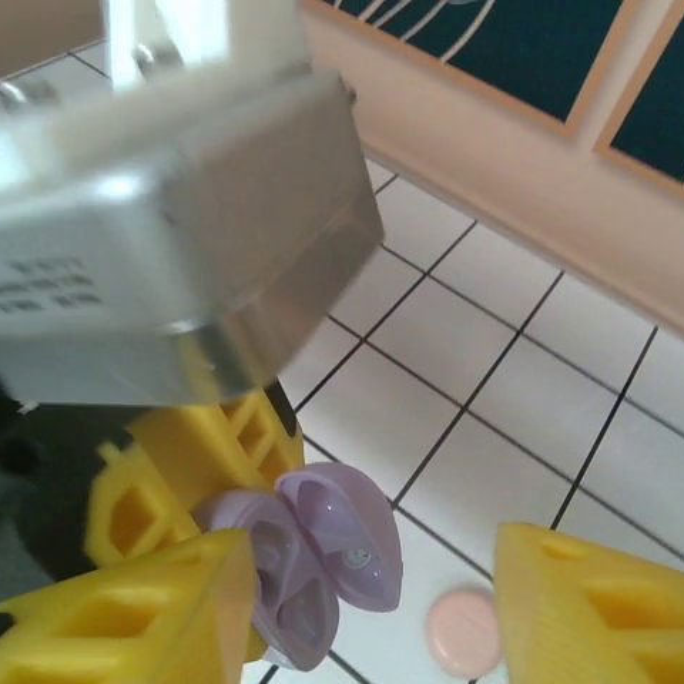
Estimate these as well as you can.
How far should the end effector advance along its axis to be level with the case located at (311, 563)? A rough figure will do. 3 cm
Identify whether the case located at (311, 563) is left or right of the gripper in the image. left
